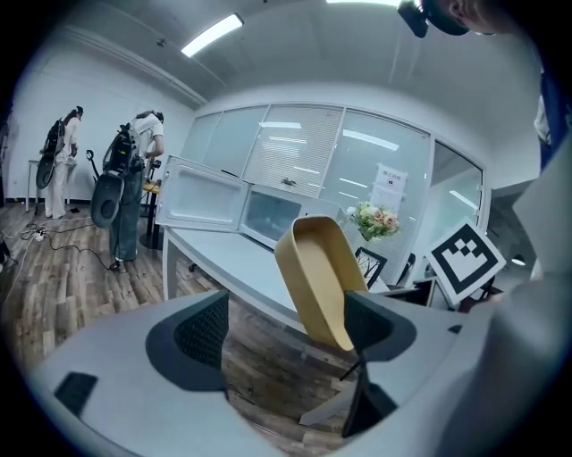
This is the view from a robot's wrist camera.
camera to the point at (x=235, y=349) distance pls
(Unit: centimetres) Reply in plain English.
The distance from the camera to the point at (x=235, y=349) is 67.5 centimetres.
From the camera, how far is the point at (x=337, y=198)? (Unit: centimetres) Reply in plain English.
The depth of the point at (x=337, y=198) is 135.3 centimetres.
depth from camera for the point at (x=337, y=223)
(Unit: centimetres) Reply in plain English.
The camera sees the point at (x=337, y=223) at a depth of 20.4 centimetres.
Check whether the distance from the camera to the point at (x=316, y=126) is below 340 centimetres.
yes
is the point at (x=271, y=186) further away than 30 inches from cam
yes
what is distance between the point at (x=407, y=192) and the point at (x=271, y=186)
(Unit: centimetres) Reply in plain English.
Going straight from the point at (x=407, y=192) to the point at (x=271, y=186) covers 152.6 centimetres.
